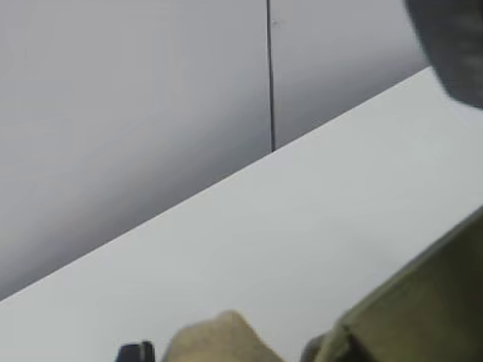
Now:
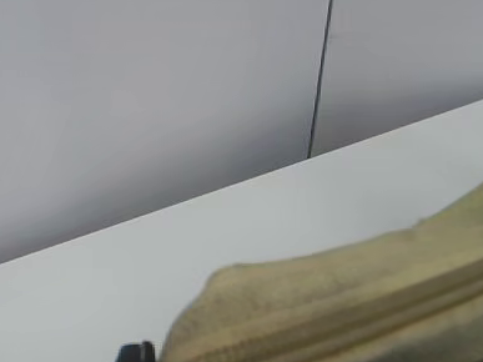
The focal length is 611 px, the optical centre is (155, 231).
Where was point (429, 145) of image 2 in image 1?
[392, 114]
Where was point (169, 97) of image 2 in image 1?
[112, 115]
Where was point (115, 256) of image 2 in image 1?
[82, 292]
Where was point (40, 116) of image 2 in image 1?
out of view
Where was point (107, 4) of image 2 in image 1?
[26, 34]
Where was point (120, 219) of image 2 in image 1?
[86, 246]
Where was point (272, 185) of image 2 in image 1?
[236, 186]
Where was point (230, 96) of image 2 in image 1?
[177, 102]
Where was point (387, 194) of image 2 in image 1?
[355, 176]
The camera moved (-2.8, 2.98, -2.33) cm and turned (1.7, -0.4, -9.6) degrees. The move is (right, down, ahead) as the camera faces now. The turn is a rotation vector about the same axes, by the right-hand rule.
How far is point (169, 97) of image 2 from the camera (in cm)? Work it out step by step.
Match in image 1: (112, 115)
Lens distortion: small
Corrected for the turn = (112, 115) rotated by (-1.7, 0.4, 9.6) degrees = (135, 128)
Disparity in x = 135 - 169 = -34 px
Pixels from centre = 135 - 155 = -20 px
Depth = (focal length * move right - pixels from centre * move ahead) / disparity = (611 * (-2.8) - (-20) * (-2.33)) / (-34) = (-1710.8 - 46.6) / (-34) = -1757.4 / (-34) = 51.7 cm
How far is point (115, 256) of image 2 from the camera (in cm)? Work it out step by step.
Match in image 1: (82, 292)
Lens distortion: small
Corrected for the turn = (82, 292) rotated by (-1.7, 0.4, 9.6) degrees = (75, 298)
Disparity in y = 298 - 256 = 42 px
Pixels from centre = 298 - 231 = 67 px
Depth = (focal length * move down - pixels from centre * move ahead) / disparity = (611 * 2.98 - 67 * (-2.33)) / 42 = (1820.78 - (-156.11)) / 42 = 1976.89 / 42 = 47.1 cm
